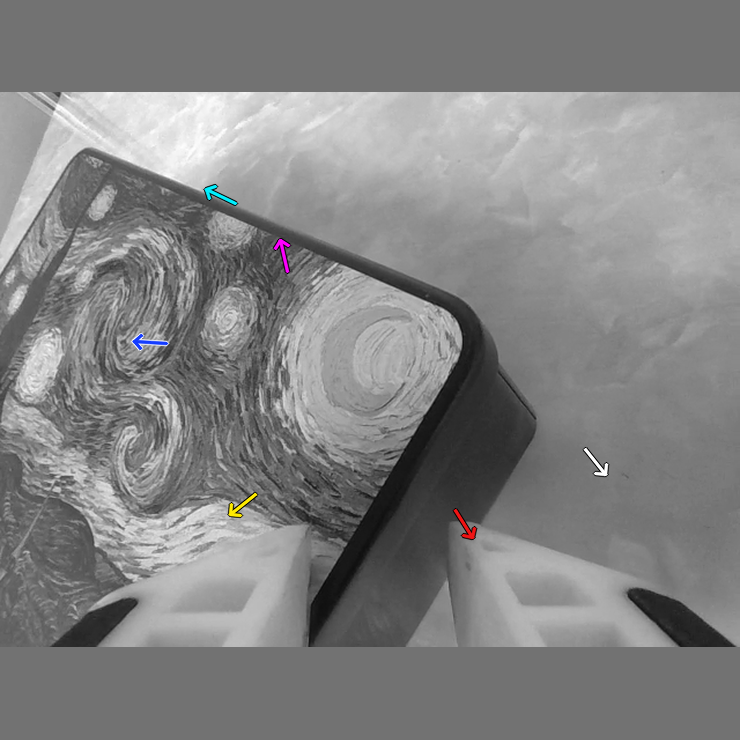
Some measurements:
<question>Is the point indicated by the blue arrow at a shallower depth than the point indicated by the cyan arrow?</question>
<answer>Yes.</answer>
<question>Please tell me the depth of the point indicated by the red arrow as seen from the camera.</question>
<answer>About 82mm.</answer>
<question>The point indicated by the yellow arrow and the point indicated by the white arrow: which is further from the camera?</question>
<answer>The point indicated by the white arrow.</answer>
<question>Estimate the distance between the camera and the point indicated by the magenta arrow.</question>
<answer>About 130mm.</answer>
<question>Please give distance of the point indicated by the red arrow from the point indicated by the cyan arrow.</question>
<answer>About 311mm.</answer>
